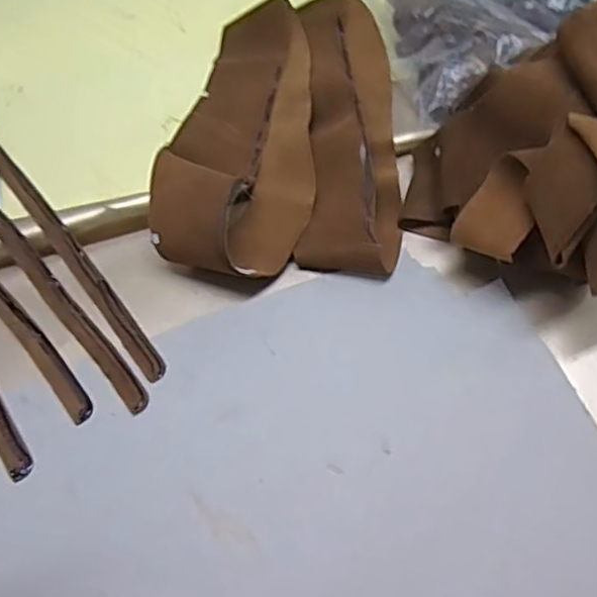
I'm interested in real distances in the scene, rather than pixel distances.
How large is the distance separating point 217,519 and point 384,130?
38.2 centimetres

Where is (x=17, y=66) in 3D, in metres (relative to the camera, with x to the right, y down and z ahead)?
(-0.282, -0.235, 0.680)

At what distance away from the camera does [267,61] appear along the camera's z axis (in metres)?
0.67

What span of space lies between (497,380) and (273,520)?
195 mm

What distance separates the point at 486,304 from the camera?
1.685ft

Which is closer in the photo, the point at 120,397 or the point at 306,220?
the point at 120,397

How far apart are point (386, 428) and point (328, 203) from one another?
20.6 centimetres

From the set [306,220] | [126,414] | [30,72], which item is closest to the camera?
[126,414]

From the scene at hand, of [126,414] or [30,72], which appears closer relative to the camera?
[126,414]

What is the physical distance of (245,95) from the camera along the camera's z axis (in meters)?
0.65

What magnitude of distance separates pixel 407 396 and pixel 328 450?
7.2 centimetres

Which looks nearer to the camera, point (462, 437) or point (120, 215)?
point (462, 437)

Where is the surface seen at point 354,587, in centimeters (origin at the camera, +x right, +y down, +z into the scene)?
(3.6, 18.7, 40.6)

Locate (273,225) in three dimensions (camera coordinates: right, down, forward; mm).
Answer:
(-21, -62, 554)

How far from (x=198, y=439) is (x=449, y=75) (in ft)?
1.29

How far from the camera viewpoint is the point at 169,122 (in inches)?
24.90

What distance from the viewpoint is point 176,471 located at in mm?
455

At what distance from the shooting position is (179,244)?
1.694 ft

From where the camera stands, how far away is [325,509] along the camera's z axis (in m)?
0.43

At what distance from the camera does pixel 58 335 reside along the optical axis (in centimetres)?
52.3

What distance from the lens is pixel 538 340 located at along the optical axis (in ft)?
1.61

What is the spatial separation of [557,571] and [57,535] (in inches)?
13.10

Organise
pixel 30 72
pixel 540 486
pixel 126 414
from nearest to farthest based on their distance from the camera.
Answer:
pixel 540 486 < pixel 126 414 < pixel 30 72
